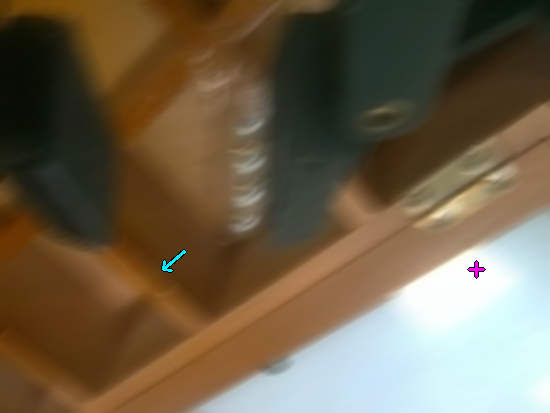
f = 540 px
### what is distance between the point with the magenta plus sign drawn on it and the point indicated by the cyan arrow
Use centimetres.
11.6 cm

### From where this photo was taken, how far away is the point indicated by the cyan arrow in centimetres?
16.6 cm

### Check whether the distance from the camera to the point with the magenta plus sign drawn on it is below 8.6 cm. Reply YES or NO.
NO

